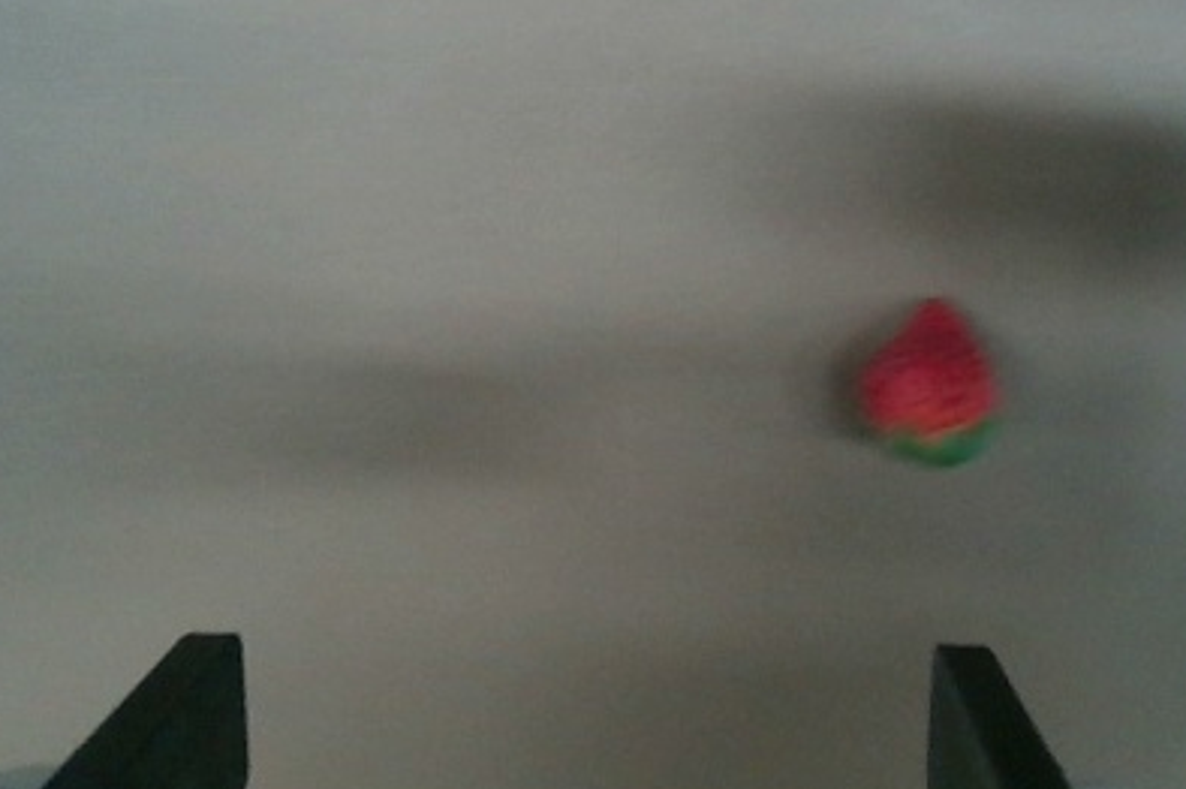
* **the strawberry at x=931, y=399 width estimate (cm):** 3.3
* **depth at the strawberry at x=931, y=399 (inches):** 10.6
